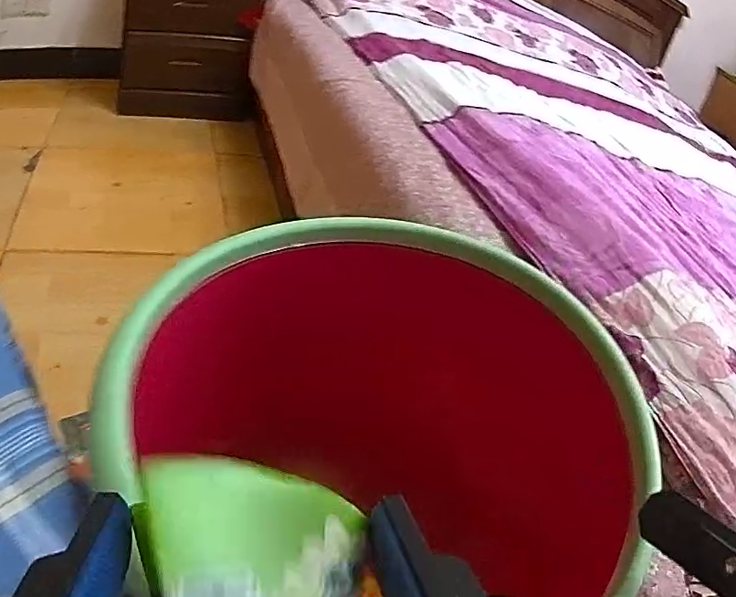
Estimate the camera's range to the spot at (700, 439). 38.8 cm
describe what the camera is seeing A gripper holds a blurry green object over a round bin with a red inside and green rim, next to a bed with a purple and white floral cover, with dark wooden drawers and a yellowish tiled floor behind.
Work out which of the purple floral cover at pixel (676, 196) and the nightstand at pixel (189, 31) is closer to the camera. the purple floral cover
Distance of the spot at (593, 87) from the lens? 146.8 cm
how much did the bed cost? Can't tell from a photo.
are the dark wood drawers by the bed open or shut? Shut
